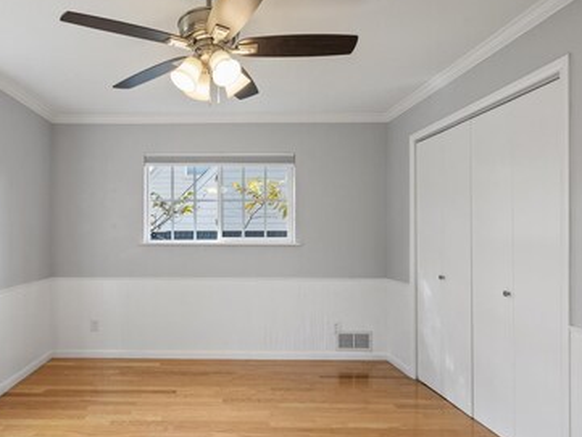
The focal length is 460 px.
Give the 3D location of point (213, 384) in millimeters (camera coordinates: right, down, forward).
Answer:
(-657, 1393, 3760)

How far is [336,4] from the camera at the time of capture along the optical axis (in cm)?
253

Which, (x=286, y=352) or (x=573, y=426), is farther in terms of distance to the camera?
(x=286, y=352)

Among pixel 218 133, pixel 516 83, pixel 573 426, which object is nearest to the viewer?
pixel 573 426

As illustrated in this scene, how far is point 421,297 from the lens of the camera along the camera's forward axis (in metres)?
4.14

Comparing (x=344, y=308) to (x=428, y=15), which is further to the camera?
(x=344, y=308)

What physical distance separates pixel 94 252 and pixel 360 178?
2.76m

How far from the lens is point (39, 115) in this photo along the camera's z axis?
4.02 meters

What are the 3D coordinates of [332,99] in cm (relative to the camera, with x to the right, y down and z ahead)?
(33, -103, 424)

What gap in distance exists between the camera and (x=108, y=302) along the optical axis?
4370 mm

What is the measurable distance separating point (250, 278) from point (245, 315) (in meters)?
0.37

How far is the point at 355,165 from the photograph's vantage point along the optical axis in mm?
4825

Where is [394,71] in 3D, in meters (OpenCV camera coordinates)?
(0.71, -1.06, 3.65)

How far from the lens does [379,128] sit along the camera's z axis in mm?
4876

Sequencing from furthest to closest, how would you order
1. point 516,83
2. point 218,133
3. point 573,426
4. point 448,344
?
point 218,133, point 448,344, point 516,83, point 573,426

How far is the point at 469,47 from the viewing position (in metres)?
3.27

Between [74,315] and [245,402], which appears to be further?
[74,315]

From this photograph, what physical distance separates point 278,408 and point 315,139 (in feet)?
8.55

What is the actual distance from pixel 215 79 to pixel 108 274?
120 inches

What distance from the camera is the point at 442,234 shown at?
3817 millimetres

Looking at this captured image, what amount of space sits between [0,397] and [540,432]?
3.57 m

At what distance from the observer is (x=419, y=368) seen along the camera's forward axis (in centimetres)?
416

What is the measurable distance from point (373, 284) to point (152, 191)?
2.40 m
